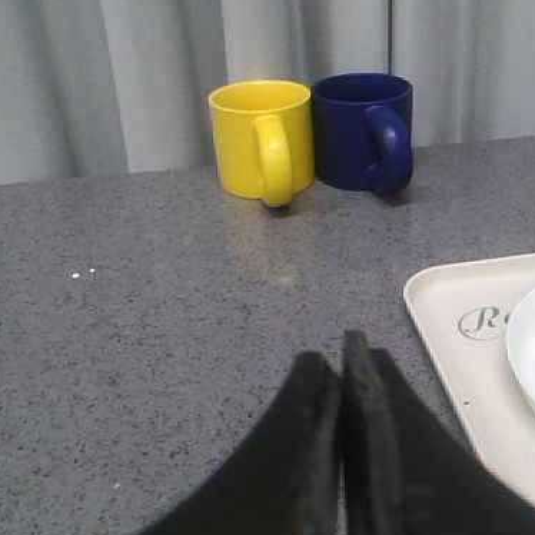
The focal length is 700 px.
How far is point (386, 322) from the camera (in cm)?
44.2
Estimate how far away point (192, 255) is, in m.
0.526
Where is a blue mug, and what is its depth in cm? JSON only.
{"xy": [361, 110], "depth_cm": 57.3}
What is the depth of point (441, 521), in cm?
6.8
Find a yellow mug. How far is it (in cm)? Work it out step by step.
Position in the image: (262, 118)
Edge pixels: (215, 146), (312, 140)
Size in the image = √((312 - 215)² + (146 - 140)²) = 97 px
Real size ≈ 8.3 cm
Distance = focal length × real size / size in the image = 700 × 8.3 / 97 = 59.9 cm
